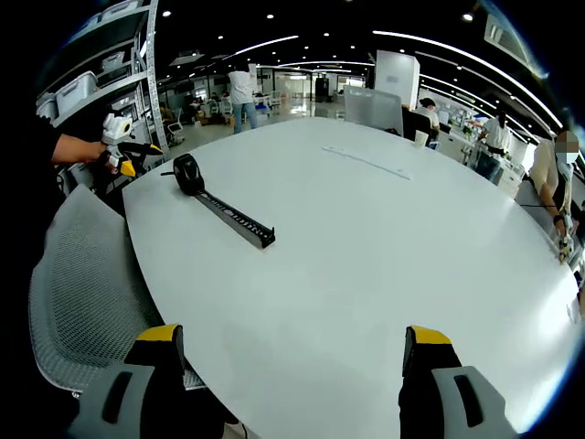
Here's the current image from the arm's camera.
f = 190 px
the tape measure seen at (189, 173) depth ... 14 inches
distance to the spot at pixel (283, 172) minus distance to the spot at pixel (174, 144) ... -99 inches
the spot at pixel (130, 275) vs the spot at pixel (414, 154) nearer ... The spot at pixel (130, 275)
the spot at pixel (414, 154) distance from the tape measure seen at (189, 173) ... 27 inches
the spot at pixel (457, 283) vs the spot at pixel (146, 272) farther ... The spot at pixel (146, 272)
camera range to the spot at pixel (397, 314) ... 7 inches
